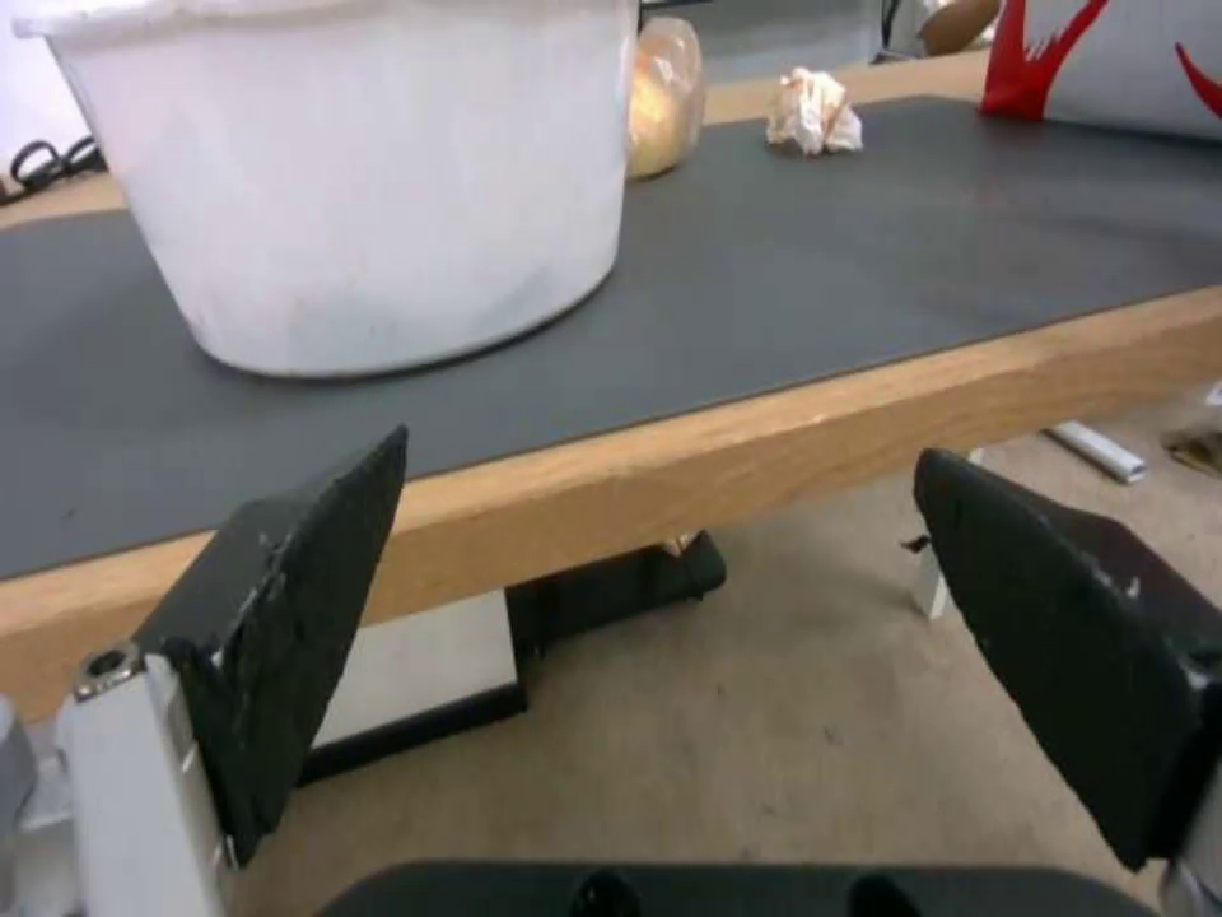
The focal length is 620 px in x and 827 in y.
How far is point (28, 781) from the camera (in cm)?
6.5
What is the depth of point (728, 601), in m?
1.264
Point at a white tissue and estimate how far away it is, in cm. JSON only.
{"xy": [812, 116], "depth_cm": 41.7}
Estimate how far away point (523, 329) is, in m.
0.225
